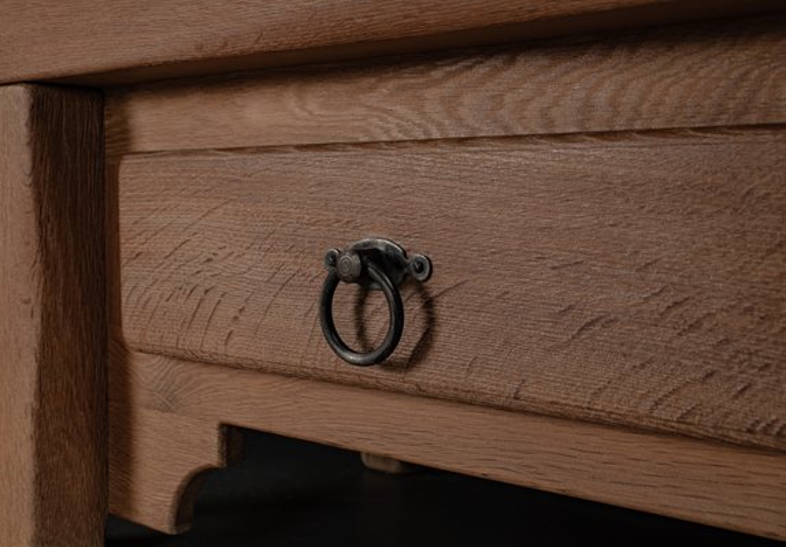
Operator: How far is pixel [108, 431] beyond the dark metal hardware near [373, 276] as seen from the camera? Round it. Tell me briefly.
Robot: 19 centimeters, approximately.
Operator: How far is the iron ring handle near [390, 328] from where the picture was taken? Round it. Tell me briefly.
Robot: About 74 centimeters from the camera.
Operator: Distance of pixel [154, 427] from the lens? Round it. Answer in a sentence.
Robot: The camera is 91 centimeters from pixel [154, 427].
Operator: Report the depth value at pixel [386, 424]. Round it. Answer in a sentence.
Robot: Pixel [386, 424] sits about 79 centimeters away.
